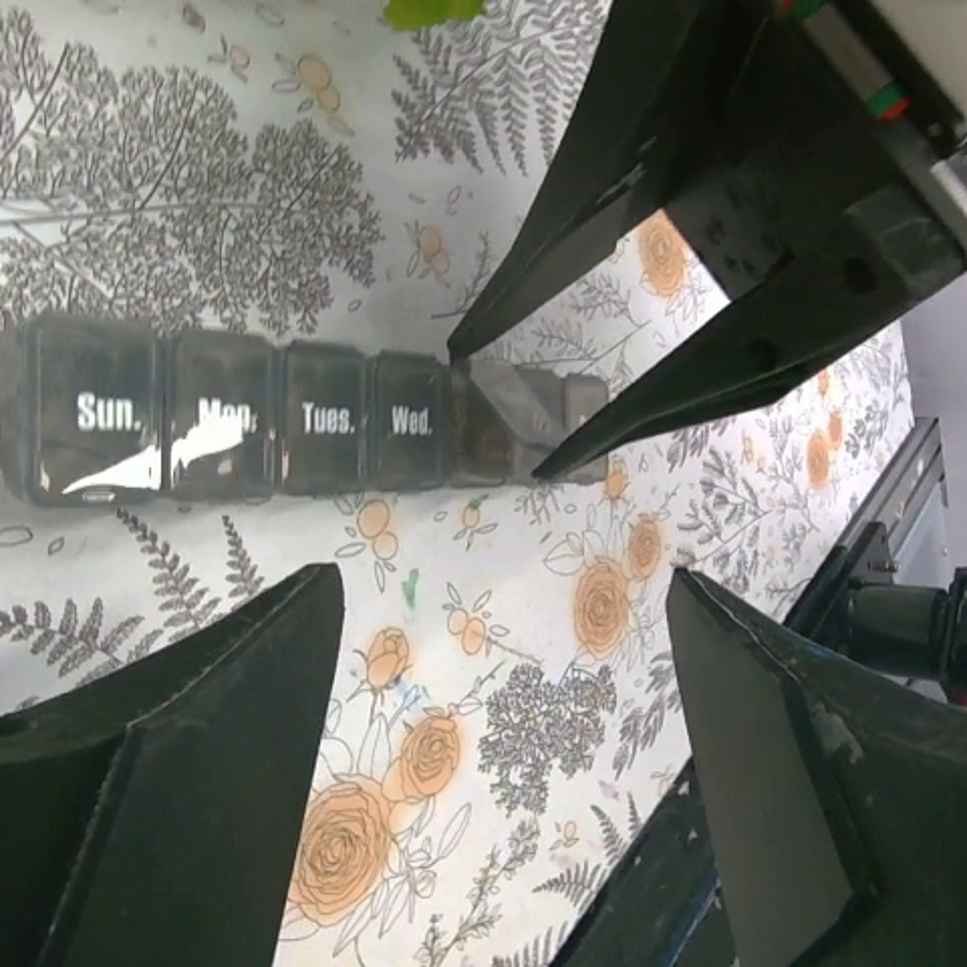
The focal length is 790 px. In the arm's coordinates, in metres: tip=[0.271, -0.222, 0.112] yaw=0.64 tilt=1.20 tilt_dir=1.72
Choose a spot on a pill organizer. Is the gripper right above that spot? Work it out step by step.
Pill organizer: at (117, 418)
Going straight down, the gripper lands at: (238, 577)
Error right in the picture: about -0.044 m
Error up in the picture: about 0.034 m
Picture right, in the arm's axes = (cos(yaw), sin(yaw)) = (cos(0.64), sin(0.64)) = (0.802, 0.597)
Picture up, in the arm's axes = (-sin(yaw), cos(yaw)) = (-0.597, 0.802)
Move = error right * picture right + error up * picture up = -0.044 * (0.802, 0.597) + 0.034 * (-0.597, 0.802) = (-0.056, 0.001) m
New position = tip + move = (0.271, -0.222) + (-0.056, 0.001) = (0.215, -0.221) m
Distance to move = sqrt((-0.056)^2 + 0.001^2) = 0.056 m
Lined up (within 0.02 m)? 0.056 >= 0.02, so no
